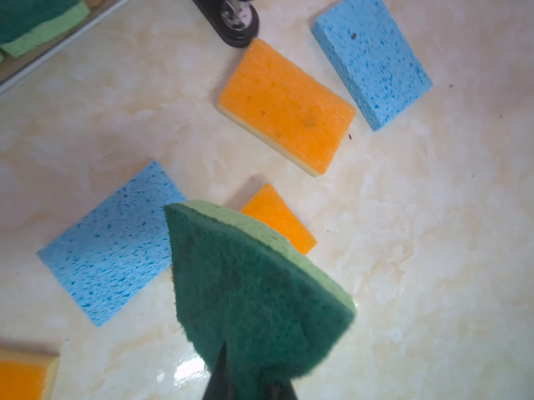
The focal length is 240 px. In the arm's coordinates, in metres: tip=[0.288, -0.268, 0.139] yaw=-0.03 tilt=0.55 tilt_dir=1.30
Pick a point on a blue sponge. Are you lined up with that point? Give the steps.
Blue sponge: pixel (111, 252)
Going straight down, the gripper lands at: (245, 349)
Gap right in the picture ≈ -0.096 m
Gap up in the picture ≈ 0.026 m
Picture right, in the arm's axes = (cos(yaw), sin(yaw)) = (cos(-0.03), sin(-0.03)) = (1.000, -0.030)
Picture up, in the arm's axes = (-sin(yaw), cos(yaw)) = (0.030, 1.000)
Move = gap right × picture right + gap up × picture up = -0.096 × (1.000, -0.030) + 0.026 × (0.030, 1.000) = (-0.095, 0.029) m
Goal = tip + move = (0.288, -0.268) + (-0.095, 0.029) = (0.193, -0.239) m
Distance to move = √((-0.095)² + 0.029²) = 0.099 m
Lined up (within 0.02 m)? 0.099 ≥ 0.02, so no
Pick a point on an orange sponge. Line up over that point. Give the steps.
Orange sponge: pixel (274, 99)
Going straight down, the gripper lands at: (245, 349)
Gap right in the picture ≈ 0.042 m
Gap up in the picture ≈ 0.153 m
Picture right, in the arm's axes = (cos(yaw), sin(yaw)) = (cos(-0.03), sin(-0.03)) = (1.000, -0.030)
Picture up, in the arm's axes = (-sin(yaw), cos(yaw)) = (0.030, 1.000)
Move = gap right × picture right + gap up × picture up = 0.042 × (1.000, -0.030) + 0.153 × (0.030, 1.000) = (0.047, 0.152) m
Goal = tip + move = (0.288, -0.268) + (0.047, 0.152) = (0.335, -0.116) m
Distance to move = √(0.047² + 0.152²) = 0.159 m
Lined up before the move (within 0.02 m)? 0.159 ≥ 0.02, so no
